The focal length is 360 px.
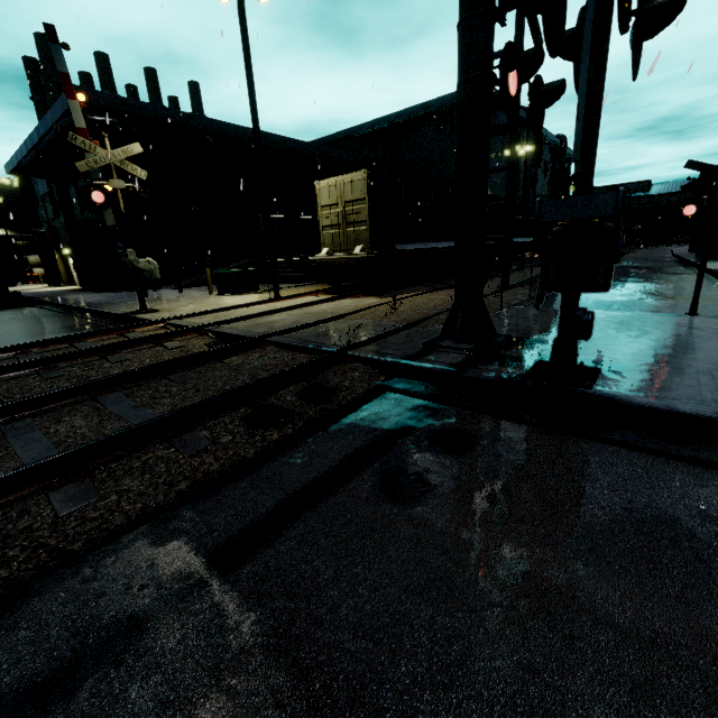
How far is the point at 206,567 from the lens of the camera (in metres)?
2.23

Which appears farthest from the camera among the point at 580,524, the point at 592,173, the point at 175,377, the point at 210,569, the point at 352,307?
the point at 352,307

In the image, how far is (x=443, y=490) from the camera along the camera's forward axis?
280 centimetres

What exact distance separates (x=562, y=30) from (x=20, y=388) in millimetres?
8261

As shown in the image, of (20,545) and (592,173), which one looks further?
(592,173)

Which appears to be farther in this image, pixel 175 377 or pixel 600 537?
pixel 175 377

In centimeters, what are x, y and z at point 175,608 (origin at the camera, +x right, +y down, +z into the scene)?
(-101, 138, 198)

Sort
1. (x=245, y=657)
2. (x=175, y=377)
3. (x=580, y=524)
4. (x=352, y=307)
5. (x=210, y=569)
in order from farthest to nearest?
1. (x=352, y=307)
2. (x=175, y=377)
3. (x=580, y=524)
4. (x=210, y=569)
5. (x=245, y=657)

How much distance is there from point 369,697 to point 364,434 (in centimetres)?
228

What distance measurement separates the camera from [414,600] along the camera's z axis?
6.37ft

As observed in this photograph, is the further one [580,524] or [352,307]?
[352,307]

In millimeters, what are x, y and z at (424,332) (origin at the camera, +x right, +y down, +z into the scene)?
(1243, -499, 6801)

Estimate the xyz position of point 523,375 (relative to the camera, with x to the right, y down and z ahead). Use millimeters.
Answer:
(1905, 189, 4160)

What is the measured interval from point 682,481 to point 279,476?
3.17 m

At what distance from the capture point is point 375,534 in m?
2.41

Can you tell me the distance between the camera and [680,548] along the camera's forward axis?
216cm

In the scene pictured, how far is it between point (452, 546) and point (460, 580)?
24 centimetres

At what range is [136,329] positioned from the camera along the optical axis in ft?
30.1

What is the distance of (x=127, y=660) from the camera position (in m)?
1.74

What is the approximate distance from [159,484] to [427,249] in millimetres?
14320

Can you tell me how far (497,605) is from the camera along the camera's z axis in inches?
74.4

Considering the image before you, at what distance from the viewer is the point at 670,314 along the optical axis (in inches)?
277

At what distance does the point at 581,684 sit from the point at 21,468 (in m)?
3.85
